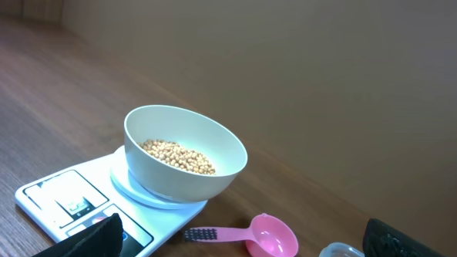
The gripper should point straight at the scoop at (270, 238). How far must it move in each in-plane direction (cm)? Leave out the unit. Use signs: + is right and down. [3.6, 21.1]
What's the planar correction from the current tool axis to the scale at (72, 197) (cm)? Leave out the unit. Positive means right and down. [-19.3, 10.5]
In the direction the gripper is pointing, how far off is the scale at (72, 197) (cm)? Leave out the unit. 15.2
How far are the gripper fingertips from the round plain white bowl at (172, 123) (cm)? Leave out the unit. 33.1
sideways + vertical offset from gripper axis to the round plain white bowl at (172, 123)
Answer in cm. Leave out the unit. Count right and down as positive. [-11.7, 7.3]
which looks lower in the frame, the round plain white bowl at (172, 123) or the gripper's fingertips the gripper's fingertips
